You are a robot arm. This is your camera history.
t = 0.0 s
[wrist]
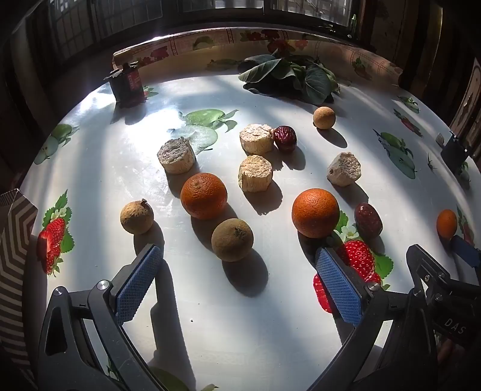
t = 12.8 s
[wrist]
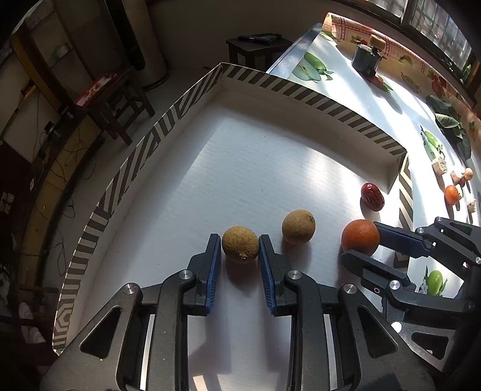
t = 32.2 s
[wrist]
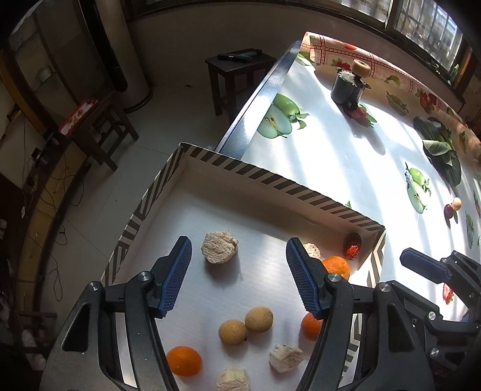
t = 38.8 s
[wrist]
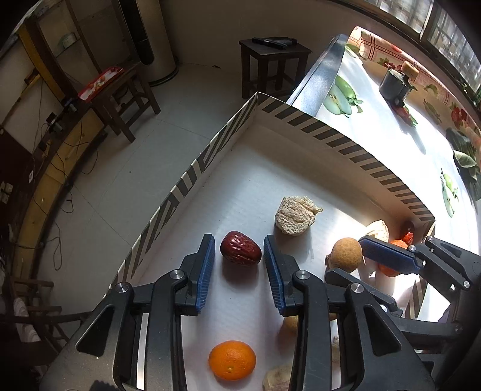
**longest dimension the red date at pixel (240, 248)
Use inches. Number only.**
1.1

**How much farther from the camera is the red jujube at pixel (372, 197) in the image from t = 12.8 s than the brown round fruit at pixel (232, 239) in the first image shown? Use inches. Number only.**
1.0

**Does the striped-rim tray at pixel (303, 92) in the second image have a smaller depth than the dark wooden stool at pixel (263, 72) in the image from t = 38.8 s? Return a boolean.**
true

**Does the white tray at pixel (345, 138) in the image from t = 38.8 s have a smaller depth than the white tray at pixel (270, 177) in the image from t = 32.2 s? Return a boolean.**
true

